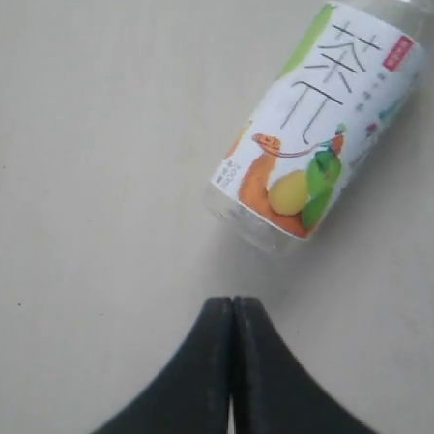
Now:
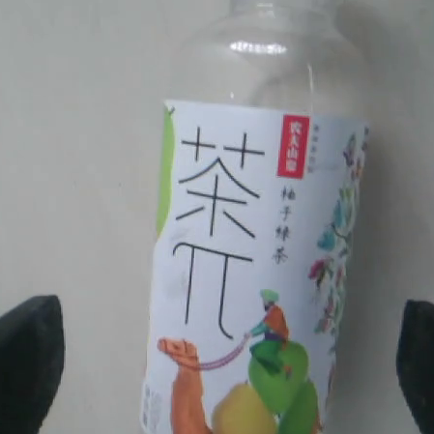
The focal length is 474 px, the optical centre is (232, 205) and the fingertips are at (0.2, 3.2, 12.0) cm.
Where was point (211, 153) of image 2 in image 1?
[348, 38]
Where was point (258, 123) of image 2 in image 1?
[385, 32]
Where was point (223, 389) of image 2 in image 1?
[287, 170]
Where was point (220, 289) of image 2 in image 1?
[314, 114]
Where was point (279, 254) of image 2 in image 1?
[358, 107]
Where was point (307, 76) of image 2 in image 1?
[417, 25]
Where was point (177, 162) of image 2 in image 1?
[322, 36]
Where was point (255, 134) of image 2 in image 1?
[380, 38]
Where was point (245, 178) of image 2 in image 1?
[362, 59]
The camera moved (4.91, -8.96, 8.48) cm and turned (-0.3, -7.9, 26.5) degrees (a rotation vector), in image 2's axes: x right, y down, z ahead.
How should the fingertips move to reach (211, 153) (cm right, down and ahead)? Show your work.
Same point in image 1: (348, 38)
Lens distortion: small
With the camera's turn undone = (348, 38) rotated by (0.3, 7.9, -26.5) degrees = (326, -21)
Disparity in y = -21 − 153 = -174 px
Pixels from centre = -21 − 205 = -226 px
Depth = (focal length × move down − pixels from centre × move ahead) / disparity = (474 × (-8.96) − (-226) × 8.48) / (-174) = (-4247.04 − (-1916.48)) / (-174) = -2330.56 / (-174) = 13.4 cm
Right of the camera = (x − centre x) × depth / focal length = (211 − 232) × 13.4 / 474 = -0.6 cm
Down from the camera = (y − centre y) × depth / focal length = (153 − 205) × 13.4 / 474 = -1.5 cm
From the fingertips = (right, down, depth) − fingertips = (-0.6, -1.5, 13.4) − (0.2, 3.2, 12.0) = (-0.8, -4.7, 1.4) cm
Between the fingers? no
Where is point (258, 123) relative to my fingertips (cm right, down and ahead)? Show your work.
Same point in image 1: (385, 32)
Lens distortion: small
With the camera's turn undone = (385, 32) rotated by (0.3, 7.9, -26.5) degrees = (358, -46)
Disparity in y = -46 − 123 = -169 px
Pixels from centre = -46 − 205 = -251 px
Depth = (focal length × move down − pixels from centre × move ahead) / disparity = (474 × (-8.96) − (-251) × 8.48) / (-169) = (-4247.04 − (-2128.48)) / (-169) = -2118.56 / (-169) = 12.5 cm
Right of the camera = (x − centre x) × depth / focal length = (258 − 232) × 12.5 / 474 = 0.7 cm
Down from the camera = (y − centre y) × depth / focal length = (123 − 205) × 12.5 / 474 = -2.2 cm
From the fingertips = (right, down, depth) − fingertips = (0.7, -2.2, 12.5) − (0.2, 3.2, 12.0) = (0.5, -5.4, 0.5) cm
Between the fingers? no
